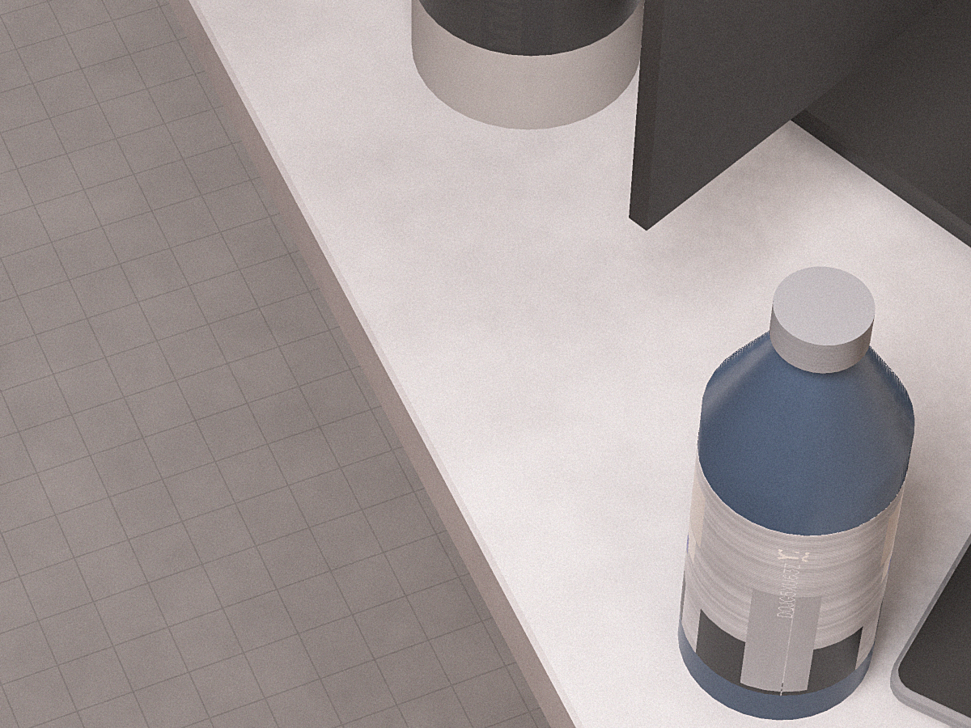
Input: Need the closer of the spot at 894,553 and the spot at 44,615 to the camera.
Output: The spot at 894,553
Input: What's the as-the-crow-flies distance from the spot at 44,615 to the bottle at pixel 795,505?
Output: ~106.5cm
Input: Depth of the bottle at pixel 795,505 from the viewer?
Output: ~100.8cm
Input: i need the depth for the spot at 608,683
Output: ~110.9cm
